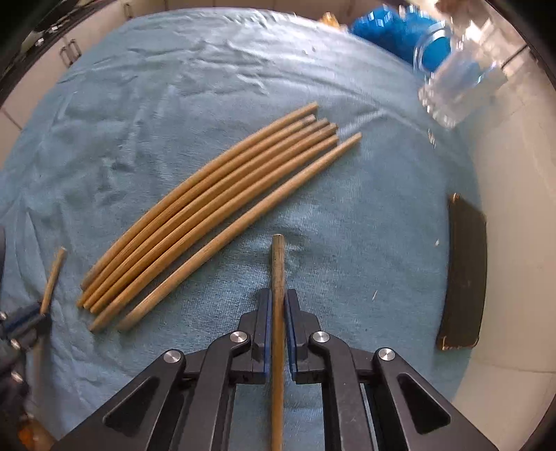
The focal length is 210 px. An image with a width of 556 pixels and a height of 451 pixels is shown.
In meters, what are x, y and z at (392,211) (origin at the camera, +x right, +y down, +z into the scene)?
(0.097, -0.023, 0.155)

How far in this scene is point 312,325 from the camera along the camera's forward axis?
0.088 meters

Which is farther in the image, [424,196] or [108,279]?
[424,196]

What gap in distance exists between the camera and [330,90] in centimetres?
17.3

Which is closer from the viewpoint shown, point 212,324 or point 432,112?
point 212,324

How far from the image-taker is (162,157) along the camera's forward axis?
137 millimetres

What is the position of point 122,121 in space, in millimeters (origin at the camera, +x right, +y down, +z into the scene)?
(-140, -109, 138)

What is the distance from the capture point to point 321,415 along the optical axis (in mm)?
117

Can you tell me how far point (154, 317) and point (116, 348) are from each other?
0.151 feet

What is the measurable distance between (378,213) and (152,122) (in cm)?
20.3

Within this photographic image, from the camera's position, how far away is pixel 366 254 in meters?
0.145

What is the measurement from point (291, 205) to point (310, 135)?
0.205ft

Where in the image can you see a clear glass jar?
(458, 80)

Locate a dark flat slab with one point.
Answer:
(464, 273)

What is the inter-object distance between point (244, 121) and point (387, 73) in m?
0.241

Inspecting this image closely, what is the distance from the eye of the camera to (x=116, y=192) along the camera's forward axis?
0.416ft

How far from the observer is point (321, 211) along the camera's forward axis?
0.146m

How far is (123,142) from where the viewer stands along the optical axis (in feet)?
0.441
